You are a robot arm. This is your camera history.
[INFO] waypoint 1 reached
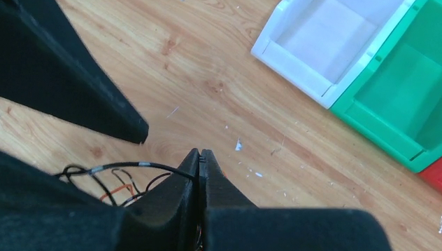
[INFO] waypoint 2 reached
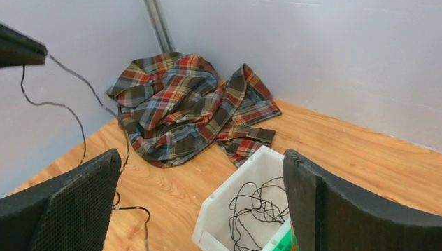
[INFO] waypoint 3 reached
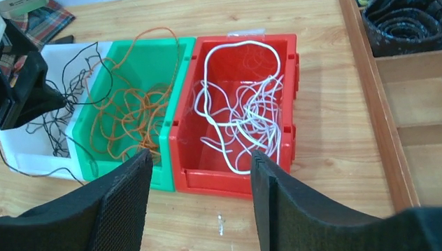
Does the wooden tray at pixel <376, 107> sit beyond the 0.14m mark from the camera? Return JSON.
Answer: {"value": true}
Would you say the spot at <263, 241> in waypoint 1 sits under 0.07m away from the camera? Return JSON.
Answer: {"value": true}
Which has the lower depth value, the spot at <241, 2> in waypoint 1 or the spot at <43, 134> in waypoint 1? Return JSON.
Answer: {"value": "spot at <43, 134> in waypoint 1"}
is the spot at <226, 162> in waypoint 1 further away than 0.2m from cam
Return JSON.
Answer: {"value": true}
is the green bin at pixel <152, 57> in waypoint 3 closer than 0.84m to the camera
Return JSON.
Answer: {"value": true}
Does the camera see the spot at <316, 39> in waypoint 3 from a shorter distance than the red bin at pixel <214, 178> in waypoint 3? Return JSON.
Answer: {"value": false}
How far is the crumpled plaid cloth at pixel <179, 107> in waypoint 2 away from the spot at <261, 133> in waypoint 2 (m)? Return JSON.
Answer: {"value_m": 0.200}
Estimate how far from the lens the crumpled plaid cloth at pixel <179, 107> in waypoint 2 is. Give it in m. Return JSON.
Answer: {"value_m": 0.689}
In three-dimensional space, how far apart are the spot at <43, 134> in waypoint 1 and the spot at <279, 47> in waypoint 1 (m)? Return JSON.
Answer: {"value_m": 0.310}
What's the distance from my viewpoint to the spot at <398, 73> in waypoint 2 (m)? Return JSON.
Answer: {"value_m": 0.481}
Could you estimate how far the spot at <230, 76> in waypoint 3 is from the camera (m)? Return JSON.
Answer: {"value_m": 0.408}
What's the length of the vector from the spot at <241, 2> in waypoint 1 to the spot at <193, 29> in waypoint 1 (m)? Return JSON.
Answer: {"value_m": 0.084}
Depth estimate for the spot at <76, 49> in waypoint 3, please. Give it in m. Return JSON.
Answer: {"value_m": 0.419}
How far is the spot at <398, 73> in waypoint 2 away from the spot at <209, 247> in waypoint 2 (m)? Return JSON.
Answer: {"value_m": 0.397}
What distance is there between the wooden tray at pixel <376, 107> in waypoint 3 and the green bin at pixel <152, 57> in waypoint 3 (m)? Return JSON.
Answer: {"value_m": 0.278}
